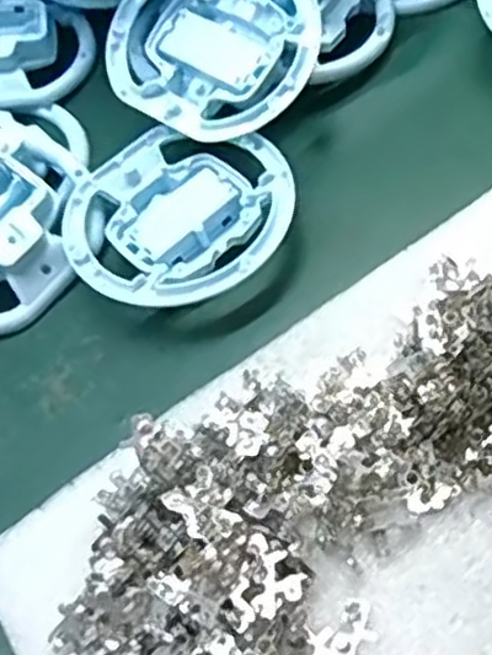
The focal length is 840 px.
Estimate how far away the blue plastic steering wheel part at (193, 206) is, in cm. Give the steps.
Edges: (62, 217), (293, 217)
Real size ≈ 10.7 cm
Size in pixels = 293 - 62 = 231 px
Depth = focal length × real size / size in pixels = 840 × 10.7 / 231 = 38.9 cm
